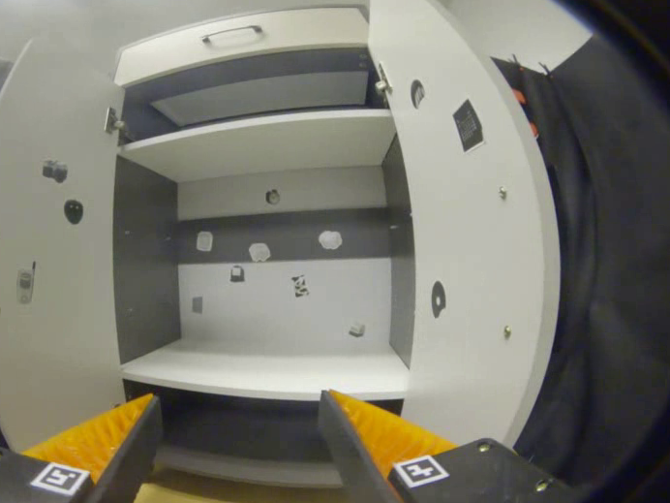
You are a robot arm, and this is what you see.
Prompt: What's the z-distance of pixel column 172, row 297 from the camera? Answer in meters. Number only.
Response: 0.623

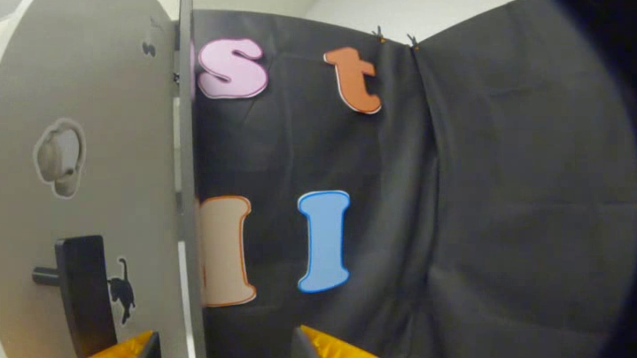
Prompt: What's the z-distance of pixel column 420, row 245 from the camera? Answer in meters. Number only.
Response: 0.881

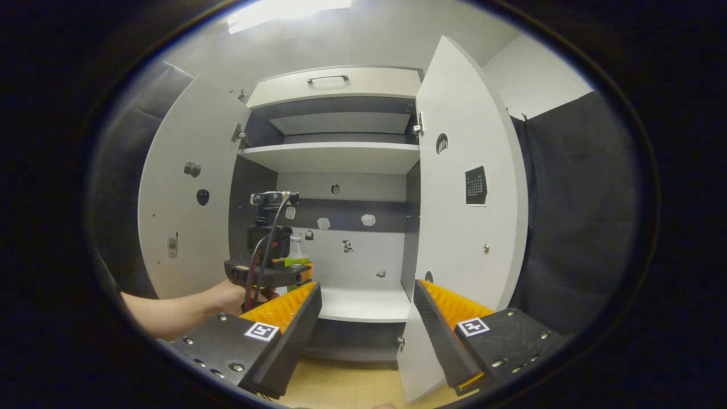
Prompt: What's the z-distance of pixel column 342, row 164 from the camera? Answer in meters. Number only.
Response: 0.511

